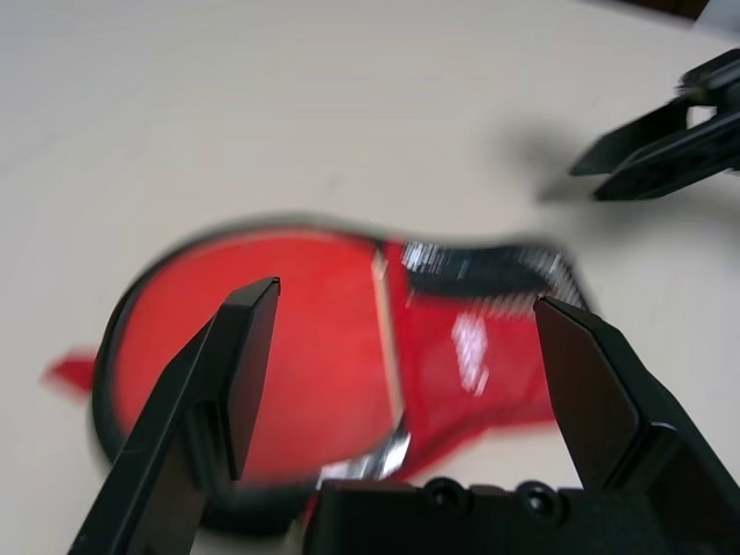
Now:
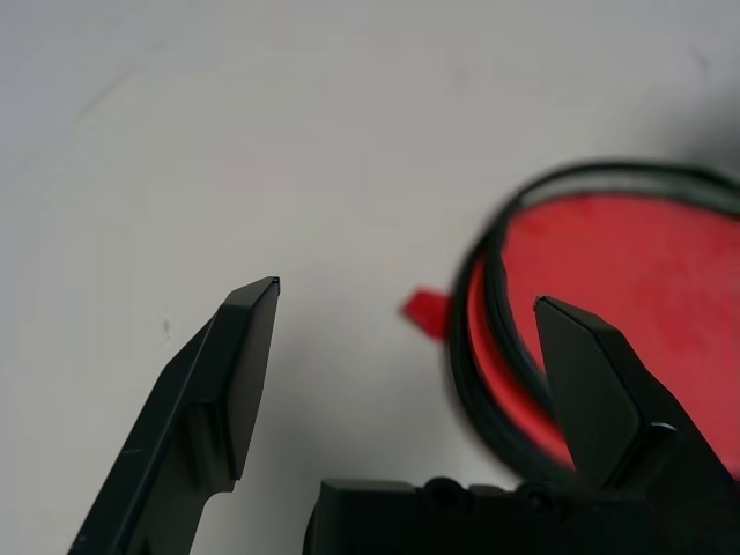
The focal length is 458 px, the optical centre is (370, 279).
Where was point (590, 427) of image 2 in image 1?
on the gripper
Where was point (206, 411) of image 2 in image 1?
on the gripper
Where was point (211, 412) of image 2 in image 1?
on the gripper
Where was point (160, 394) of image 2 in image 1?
on the gripper
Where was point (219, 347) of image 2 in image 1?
on the gripper
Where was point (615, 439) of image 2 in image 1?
on the gripper
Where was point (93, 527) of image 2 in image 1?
on the gripper
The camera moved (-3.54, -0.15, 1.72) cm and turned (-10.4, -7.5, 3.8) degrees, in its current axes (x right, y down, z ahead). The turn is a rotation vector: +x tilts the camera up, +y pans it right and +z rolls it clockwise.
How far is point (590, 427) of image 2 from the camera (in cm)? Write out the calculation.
Match in image 1: it moves with the camera, so can't triangulate
Depth by eye ≈ 9.4 cm
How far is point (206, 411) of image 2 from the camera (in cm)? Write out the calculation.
Match in image 1: it moves with the camera, so can't triangulate
Depth by eye ≈ 7.8 cm
